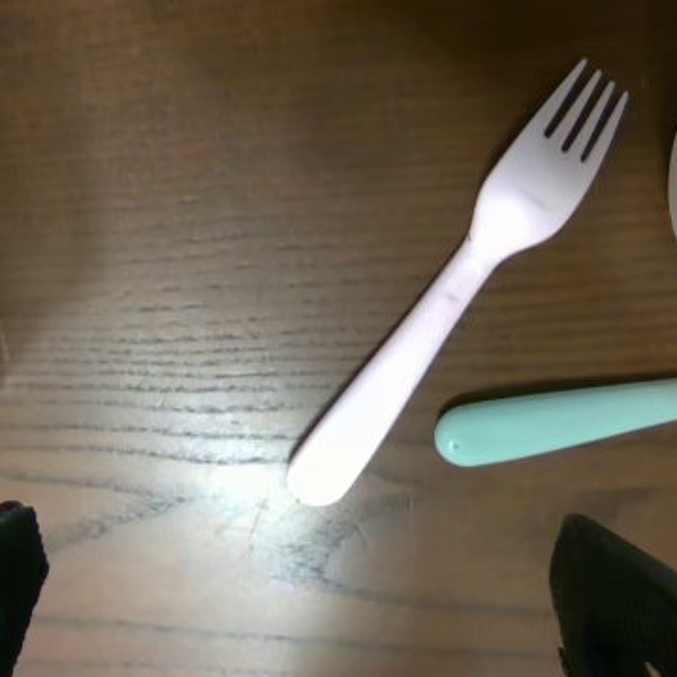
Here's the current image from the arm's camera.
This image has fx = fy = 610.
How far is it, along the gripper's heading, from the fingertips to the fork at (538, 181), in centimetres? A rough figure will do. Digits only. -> 10
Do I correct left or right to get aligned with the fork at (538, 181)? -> right
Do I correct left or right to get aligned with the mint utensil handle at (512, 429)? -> right
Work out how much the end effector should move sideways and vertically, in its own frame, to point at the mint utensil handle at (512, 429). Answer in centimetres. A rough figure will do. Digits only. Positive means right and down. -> [7, 4]
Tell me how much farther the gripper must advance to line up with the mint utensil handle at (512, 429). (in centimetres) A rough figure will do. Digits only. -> 10
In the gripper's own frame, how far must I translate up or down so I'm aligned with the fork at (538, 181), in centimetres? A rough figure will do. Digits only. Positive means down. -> -4
